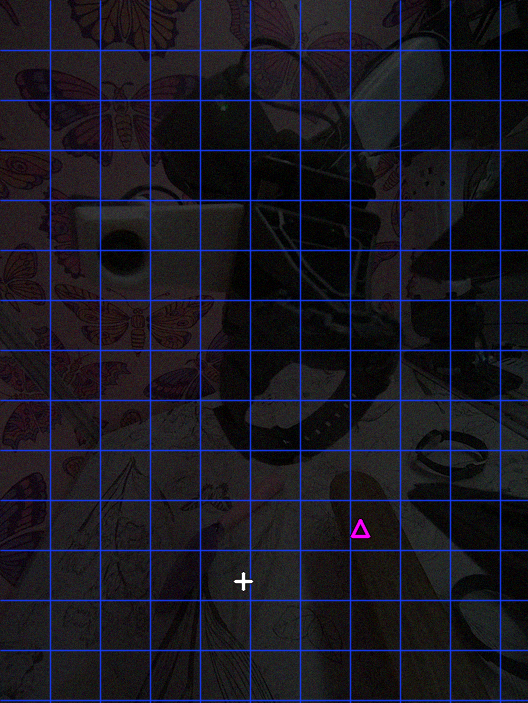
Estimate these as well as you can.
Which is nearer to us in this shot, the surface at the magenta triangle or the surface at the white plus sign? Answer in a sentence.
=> Between the surface at the magenta triangle and the surface at the white plus sign, the lens is nearest to the surface at the magenta triangle.
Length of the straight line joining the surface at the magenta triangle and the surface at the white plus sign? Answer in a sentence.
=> A straight line from the surface at the magenta triangle to the surface at the white plus sign would be 0.166 metres long.
